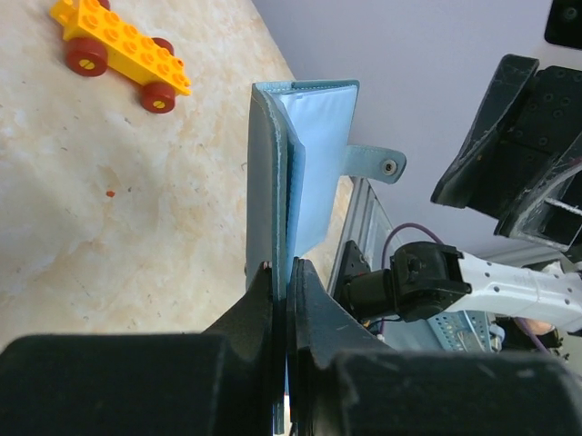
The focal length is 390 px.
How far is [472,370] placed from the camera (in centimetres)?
3.3

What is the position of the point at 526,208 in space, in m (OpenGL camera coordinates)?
(0.115, 0.005, -0.192)

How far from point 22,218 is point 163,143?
0.140 meters

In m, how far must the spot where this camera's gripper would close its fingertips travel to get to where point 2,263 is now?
0.166

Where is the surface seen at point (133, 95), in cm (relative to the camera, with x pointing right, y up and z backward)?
(-13.2, 10.2, -32.5)

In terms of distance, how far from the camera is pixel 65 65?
27.9cm

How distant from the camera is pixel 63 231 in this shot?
0.242 m

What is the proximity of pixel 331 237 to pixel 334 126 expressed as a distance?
0.386 meters

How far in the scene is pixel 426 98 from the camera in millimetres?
669

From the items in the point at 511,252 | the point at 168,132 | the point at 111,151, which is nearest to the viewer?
the point at 111,151

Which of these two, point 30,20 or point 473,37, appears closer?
point 30,20

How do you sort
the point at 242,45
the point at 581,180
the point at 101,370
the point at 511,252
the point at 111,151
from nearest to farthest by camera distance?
the point at 101,370, the point at 581,180, the point at 111,151, the point at 242,45, the point at 511,252

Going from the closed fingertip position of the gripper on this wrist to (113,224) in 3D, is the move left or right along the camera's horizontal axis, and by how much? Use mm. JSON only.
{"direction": "left", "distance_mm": 124}

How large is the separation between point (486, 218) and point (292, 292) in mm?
758

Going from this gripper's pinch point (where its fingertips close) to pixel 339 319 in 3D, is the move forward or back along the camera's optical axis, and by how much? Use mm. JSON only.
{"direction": "back", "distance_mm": 54}

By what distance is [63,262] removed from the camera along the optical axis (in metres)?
0.236

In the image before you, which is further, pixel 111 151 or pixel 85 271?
pixel 111 151

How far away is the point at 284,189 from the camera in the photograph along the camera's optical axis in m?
0.107

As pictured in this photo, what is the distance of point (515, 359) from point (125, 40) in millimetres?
334

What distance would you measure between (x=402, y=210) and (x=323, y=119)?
0.659 meters

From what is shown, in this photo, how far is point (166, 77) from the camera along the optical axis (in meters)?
0.325

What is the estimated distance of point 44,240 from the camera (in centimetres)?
23.0

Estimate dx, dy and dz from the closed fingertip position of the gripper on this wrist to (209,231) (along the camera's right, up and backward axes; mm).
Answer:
(-73, 7, -208)

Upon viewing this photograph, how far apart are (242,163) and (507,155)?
0.272 metres

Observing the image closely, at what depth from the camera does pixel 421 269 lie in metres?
0.463

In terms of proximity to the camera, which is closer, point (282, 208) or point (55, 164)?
point (282, 208)

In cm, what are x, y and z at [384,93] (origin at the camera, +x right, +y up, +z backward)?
(16.1, 21.7, -68.1)
